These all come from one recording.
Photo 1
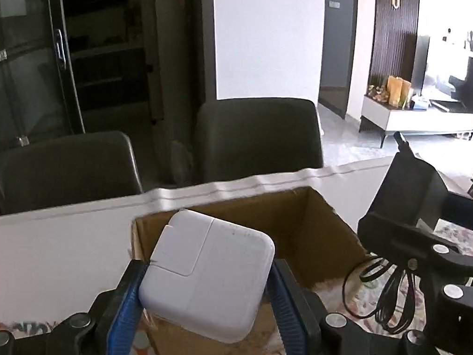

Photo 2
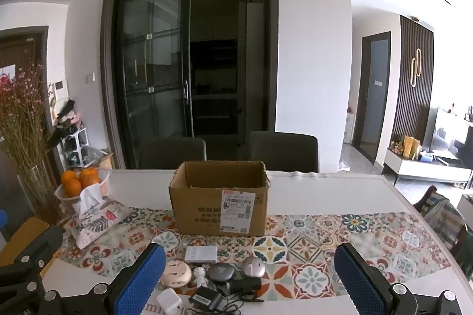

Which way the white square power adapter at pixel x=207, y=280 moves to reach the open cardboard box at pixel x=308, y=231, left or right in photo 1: right.
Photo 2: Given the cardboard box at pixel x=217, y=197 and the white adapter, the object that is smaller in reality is the white adapter.
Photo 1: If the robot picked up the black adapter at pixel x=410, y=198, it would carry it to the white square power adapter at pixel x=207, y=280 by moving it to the left in the frame.
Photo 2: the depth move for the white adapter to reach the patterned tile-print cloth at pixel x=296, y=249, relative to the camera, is farther
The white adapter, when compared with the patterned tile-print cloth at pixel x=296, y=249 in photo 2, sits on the left.
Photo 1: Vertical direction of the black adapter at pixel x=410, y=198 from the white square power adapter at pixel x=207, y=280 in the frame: up
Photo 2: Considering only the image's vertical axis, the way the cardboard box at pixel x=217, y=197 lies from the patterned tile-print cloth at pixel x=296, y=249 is up.
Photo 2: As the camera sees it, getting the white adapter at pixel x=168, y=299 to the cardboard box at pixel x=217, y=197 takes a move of 8 centimetres right, 19 centimetres up and 14 centimetres forward.
